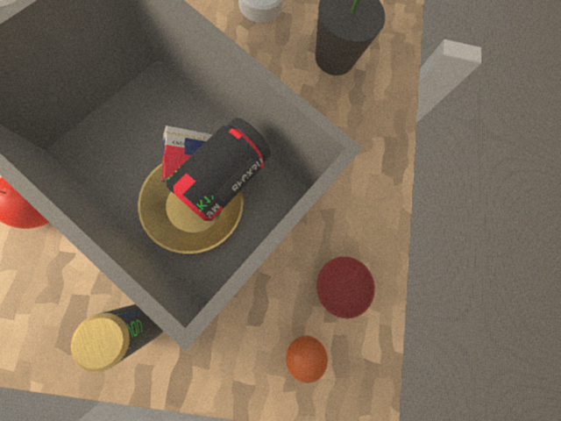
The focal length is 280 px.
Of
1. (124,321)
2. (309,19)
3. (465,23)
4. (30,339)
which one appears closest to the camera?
(124,321)

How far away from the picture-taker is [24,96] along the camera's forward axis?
1.166ft

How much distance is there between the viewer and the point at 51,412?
114.6 centimetres

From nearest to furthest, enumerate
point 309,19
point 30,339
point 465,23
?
point 30,339 → point 309,19 → point 465,23

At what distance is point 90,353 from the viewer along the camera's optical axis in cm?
26.4

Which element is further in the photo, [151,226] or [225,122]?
[225,122]

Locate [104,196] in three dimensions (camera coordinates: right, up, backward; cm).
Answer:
(-26.7, 2.1, -42.5)

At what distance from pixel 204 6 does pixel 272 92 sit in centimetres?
35.0

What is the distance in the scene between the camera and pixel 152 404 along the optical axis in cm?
37.5

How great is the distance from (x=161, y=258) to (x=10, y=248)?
212mm

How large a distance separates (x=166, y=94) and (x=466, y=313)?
1.624 m

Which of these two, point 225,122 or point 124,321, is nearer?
point 124,321

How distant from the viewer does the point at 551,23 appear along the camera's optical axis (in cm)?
188.7

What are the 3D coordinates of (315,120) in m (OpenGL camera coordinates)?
(0.037, 0.097, -0.300)

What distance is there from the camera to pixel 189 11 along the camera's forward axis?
12.41 inches

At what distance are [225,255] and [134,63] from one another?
1.127 feet

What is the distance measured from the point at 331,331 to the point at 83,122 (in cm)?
50.8

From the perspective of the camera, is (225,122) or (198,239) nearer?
(198,239)

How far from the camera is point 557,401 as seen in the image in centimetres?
134.9

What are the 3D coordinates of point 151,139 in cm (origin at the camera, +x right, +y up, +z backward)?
(-20.9, 11.4, -45.2)

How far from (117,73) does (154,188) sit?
0.196 metres

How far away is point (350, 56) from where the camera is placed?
18.02 inches

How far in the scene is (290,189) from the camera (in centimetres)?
45.6
